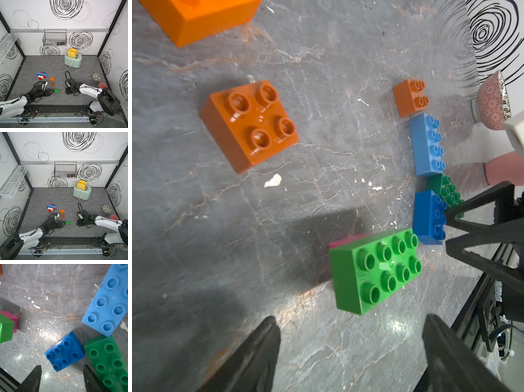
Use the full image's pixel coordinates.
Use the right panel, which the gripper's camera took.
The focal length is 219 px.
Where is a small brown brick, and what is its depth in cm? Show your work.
Position in the image: (410, 96)
Edges: (395, 101), (424, 93)
Apparent size = sqrt((424 - 395)^2 + (101 - 93)^2) = 30 px
Real size ≈ 3.4 cm
Distance = focal length * real size / apparent size = 219 * 3.4 / 30 = 24.8 cm
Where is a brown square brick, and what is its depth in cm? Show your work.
Position in the image: (250, 125)
Edges: (215, 140), (281, 103)
Apparent size = sqrt((281 - 215)^2 + (140 - 103)^2) = 76 px
Real size ≈ 3.6 cm
Distance = focal length * real size / apparent size = 219 * 3.6 / 76 = 10.4 cm
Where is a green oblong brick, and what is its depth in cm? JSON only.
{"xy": [373, 270], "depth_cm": 11.9}
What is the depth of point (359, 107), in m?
0.193
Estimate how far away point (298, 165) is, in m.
0.139
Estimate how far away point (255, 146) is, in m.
0.097
